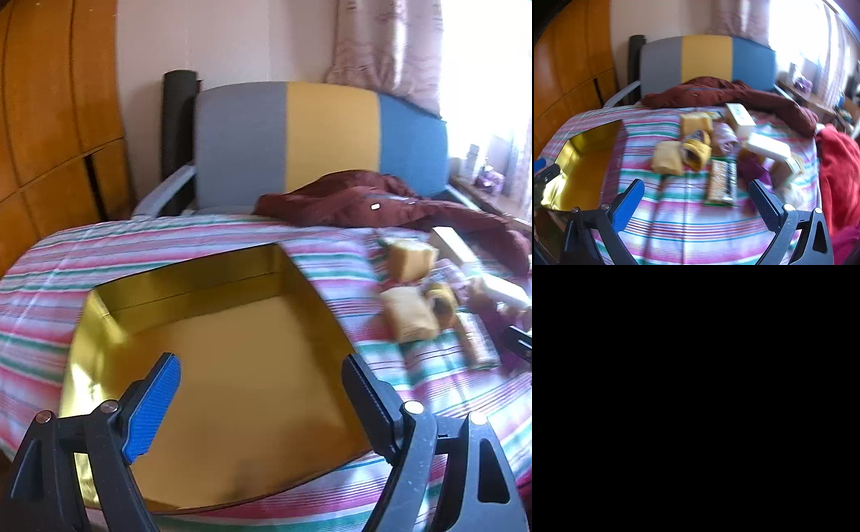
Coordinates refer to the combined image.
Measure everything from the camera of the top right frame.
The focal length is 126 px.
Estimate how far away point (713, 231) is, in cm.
16.3
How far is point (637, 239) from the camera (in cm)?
14.8
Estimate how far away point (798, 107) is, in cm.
32.5
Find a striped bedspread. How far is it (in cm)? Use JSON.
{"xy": [689, 224], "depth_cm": 17.2}
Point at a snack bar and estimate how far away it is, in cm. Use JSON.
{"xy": [722, 183], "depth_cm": 21.2}
